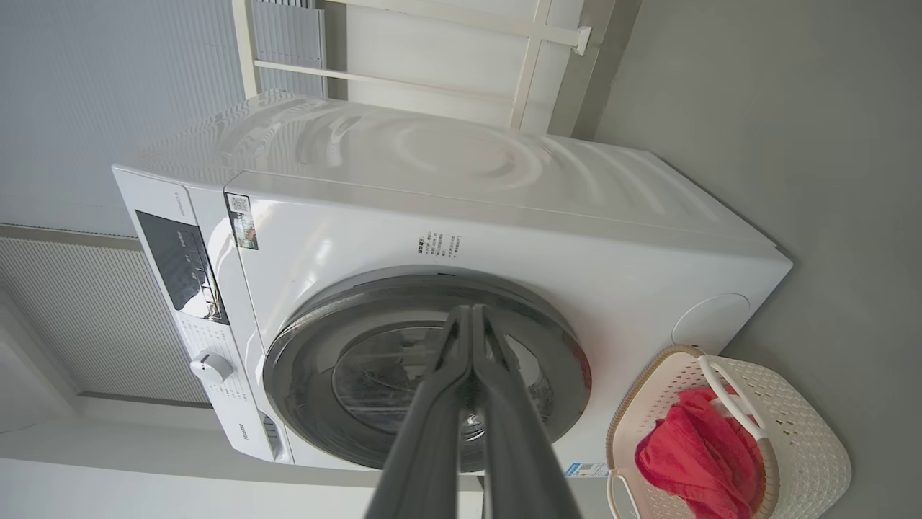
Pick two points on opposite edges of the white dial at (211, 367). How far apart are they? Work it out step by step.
Actual span ≈ 5.3 cm
Edge pixels: (196, 356), (225, 378)
Apparent span = √((225 − 196)² + (378 − 356)²) = 36 px
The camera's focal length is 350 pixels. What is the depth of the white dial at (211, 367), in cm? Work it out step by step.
Distance = focal length × actual span ÷ apparent span = 350 × 5.3 ÷ 36 = 51.5 cm
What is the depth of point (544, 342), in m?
0.450
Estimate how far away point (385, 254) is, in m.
0.411
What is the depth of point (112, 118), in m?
1.120
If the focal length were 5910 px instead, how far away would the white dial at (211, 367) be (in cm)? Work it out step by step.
Distance = focal length × actual span ÷ apparent span = 5910 × 5.3 ÷ 36 = 870.1 cm
